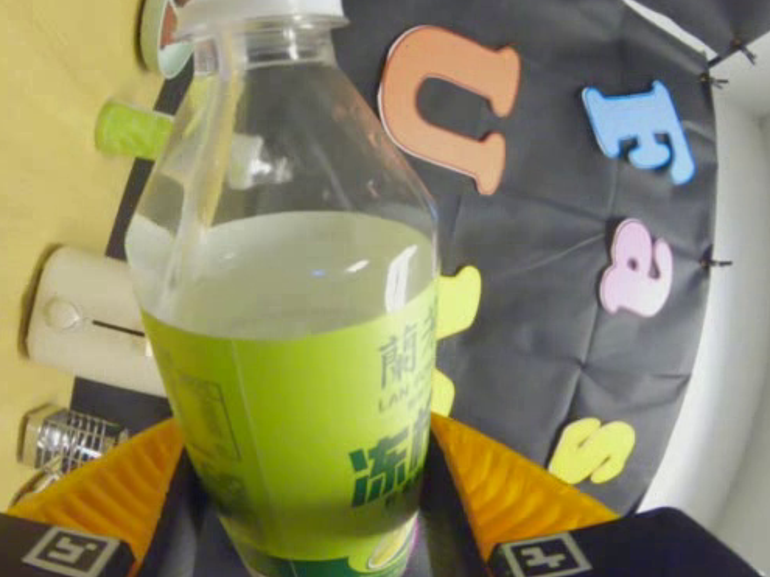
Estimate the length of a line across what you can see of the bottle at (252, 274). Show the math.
Real span ≈ 5.7 cm
Endpoints: (134, 280), (436, 265)
Span in the image = sqrt((436 - 134)^2 + (280 - 265)^2) = 302 px
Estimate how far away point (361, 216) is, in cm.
8.7
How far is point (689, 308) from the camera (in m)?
1.006
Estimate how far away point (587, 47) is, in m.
0.977
